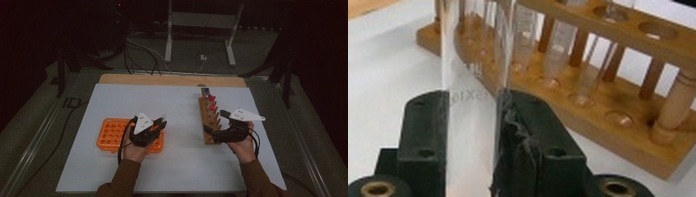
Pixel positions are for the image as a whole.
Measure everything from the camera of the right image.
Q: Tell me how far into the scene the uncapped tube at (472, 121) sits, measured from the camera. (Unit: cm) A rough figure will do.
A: 8
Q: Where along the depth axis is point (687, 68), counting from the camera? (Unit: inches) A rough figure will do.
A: 10
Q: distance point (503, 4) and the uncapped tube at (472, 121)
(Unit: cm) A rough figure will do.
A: 2
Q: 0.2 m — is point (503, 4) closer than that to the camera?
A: yep
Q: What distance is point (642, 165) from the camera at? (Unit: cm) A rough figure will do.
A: 29
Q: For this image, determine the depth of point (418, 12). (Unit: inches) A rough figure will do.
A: 17
